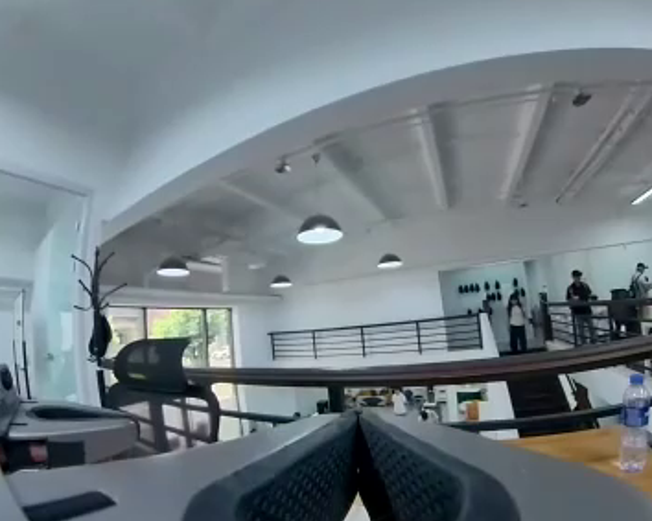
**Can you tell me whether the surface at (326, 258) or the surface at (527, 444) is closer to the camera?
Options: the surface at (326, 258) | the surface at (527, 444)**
the surface at (527, 444)

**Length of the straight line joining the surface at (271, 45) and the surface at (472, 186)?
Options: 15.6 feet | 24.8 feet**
15.6 feet

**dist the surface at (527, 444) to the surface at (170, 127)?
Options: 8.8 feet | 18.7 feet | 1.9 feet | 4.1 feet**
8.8 feet

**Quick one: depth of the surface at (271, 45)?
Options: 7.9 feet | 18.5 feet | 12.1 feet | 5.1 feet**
5.1 feet

